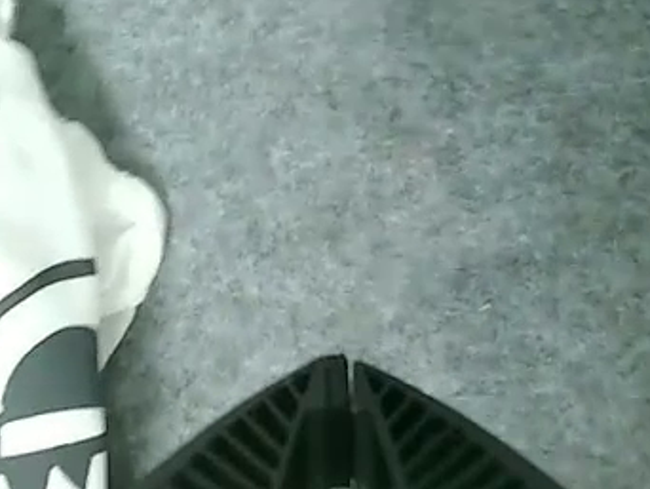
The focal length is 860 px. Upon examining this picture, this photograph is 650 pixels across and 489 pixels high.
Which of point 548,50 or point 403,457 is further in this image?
point 548,50

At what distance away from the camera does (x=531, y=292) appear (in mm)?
253

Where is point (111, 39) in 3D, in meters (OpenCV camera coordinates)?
(-0.063, -0.061, 0.261)

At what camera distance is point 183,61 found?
259 millimetres

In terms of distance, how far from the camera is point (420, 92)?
9.86 inches

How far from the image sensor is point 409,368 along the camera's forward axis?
0.853 ft

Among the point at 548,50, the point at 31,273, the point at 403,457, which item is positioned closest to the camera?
the point at 403,457

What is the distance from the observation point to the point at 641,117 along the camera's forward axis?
0.243 m

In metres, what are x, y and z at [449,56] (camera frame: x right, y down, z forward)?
(0.036, -0.055, 0.248)

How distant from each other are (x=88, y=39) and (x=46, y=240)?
0.071 metres

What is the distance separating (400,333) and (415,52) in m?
0.084

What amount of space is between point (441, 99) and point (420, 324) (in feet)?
0.221

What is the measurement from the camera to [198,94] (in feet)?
0.851

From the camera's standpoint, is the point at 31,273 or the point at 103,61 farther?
the point at 103,61

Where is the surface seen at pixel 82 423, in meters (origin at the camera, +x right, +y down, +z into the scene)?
(-0.062, 0.046, 0.228)

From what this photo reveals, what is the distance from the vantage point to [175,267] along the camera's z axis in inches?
10.44

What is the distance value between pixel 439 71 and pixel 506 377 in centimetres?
9.4

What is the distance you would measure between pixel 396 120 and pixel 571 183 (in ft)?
0.180

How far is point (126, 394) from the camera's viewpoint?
0.272 m

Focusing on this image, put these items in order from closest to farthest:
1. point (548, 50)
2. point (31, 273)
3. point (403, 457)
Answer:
point (403, 457) → point (31, 273) → point (548, 50)

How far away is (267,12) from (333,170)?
5.0 centimetres

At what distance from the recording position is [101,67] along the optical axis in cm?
26.2
